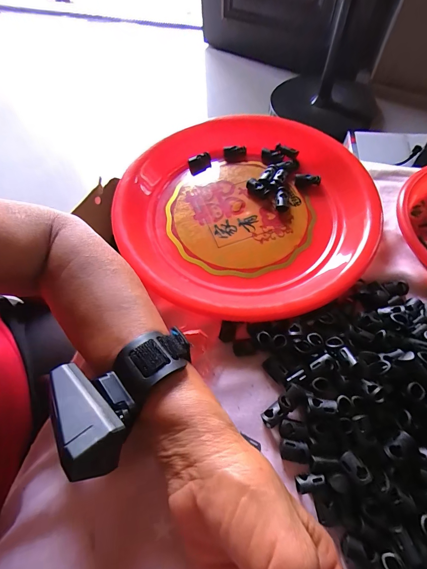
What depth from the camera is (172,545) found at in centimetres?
19.8

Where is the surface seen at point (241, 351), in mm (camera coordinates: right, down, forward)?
(23, 57, 255)

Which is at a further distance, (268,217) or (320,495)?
(268,217)

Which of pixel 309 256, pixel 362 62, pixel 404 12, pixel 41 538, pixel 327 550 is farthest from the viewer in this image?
pixel 362 62

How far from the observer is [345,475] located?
0.198 m

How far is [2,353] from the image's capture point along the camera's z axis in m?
0.283

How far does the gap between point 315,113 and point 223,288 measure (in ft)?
3.716

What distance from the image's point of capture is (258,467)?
0.160m

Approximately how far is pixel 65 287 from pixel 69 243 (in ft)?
0.117

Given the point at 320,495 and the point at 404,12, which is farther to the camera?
the point at 404,12

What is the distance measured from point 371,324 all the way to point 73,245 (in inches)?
9.75

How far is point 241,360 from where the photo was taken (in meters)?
0.255

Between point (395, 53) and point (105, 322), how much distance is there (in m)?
1.489

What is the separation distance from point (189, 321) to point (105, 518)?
148 millimetres

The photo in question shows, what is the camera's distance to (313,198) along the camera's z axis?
13.17 inches

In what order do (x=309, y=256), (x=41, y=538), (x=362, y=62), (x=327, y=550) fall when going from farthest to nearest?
(x=362, y=62), (x=309, y=256), (x=41, y=538), (x=327, y=550)

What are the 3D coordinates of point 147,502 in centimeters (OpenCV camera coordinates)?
(-4.7, 15.3, 21.2)

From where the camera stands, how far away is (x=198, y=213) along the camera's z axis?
0.327 metres

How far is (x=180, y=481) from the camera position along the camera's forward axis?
0.562ft

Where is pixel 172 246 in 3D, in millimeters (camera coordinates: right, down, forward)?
(-43, -40, 312)

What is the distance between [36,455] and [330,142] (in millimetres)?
407

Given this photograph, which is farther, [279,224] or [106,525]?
[279,224]

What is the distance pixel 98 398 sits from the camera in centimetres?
18.6
